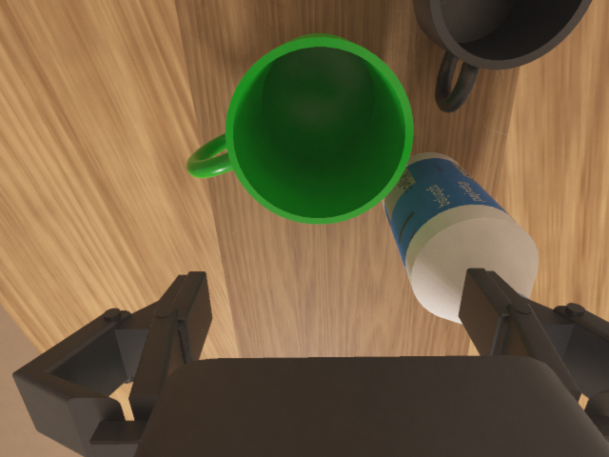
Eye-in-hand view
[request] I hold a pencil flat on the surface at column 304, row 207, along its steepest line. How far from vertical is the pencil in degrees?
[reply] about 0°
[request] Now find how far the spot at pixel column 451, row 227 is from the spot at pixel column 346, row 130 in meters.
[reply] about 0.123 m
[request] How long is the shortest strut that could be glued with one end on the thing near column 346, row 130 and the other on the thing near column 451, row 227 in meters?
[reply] about 0.034 m
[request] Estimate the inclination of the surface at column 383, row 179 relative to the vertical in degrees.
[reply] about 0°
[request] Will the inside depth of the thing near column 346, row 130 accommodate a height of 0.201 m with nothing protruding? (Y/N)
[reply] N
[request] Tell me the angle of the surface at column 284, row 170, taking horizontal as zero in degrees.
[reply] about 90°
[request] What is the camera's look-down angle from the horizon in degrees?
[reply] about 62°
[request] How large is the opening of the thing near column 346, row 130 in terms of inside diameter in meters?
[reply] about 0.083 m
